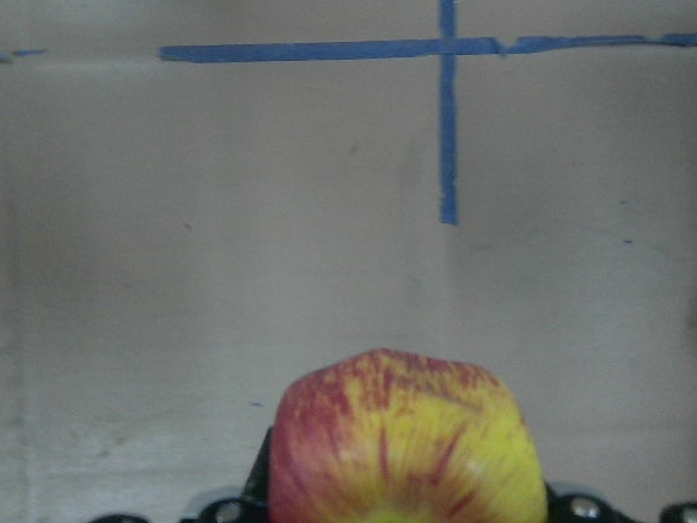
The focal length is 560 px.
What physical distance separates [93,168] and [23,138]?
42mm

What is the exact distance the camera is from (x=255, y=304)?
32.0cm

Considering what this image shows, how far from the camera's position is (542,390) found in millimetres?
333

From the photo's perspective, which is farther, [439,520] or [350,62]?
[350,62]

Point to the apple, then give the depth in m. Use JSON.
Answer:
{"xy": [405, 454], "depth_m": 0.107}

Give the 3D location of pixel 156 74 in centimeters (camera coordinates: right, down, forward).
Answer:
(-10.9, -10.5, 31.0)

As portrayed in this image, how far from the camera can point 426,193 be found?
32.3 cm

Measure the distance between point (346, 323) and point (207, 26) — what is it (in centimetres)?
18.6

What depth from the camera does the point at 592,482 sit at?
0.337 meters

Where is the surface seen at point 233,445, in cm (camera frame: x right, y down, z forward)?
(-6.7, 10.7, 32.4)

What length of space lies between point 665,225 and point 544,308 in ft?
0.287

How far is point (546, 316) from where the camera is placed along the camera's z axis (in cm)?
33.0

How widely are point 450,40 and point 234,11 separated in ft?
0.406

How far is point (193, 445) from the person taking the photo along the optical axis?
0.322 meters

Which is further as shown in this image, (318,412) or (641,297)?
(641,297)

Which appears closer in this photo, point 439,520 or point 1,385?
point 439,520

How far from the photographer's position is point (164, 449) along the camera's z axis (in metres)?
0.321

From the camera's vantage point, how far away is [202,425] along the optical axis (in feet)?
1.057
